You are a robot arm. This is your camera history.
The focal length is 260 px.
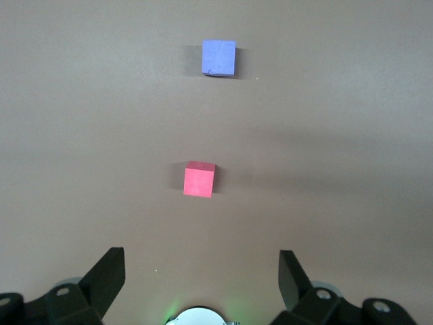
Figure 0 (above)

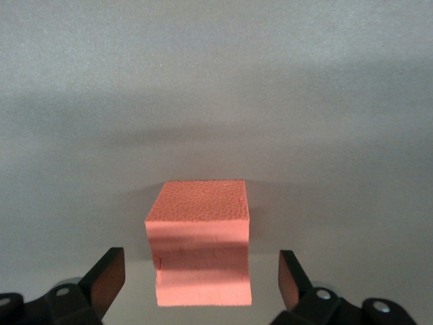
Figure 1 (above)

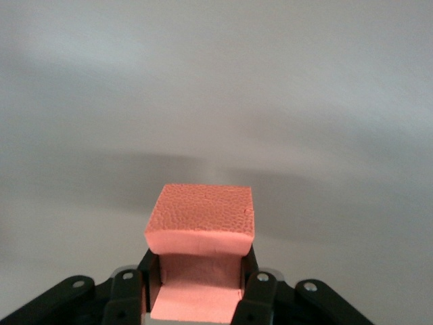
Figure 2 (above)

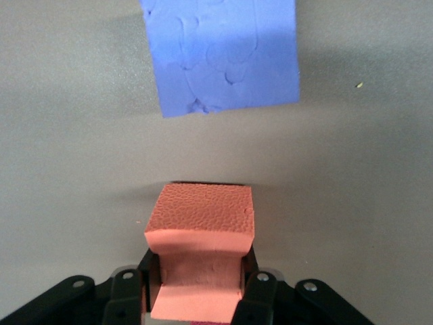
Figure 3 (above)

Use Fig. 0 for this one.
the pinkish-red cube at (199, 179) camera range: 55.1 centimetres.
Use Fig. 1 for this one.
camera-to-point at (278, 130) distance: 18.1 centimetres.
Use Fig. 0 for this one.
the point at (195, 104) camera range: 56.6 centimetres.
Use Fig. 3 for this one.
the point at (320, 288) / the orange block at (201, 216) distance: 6.7 centimetres.
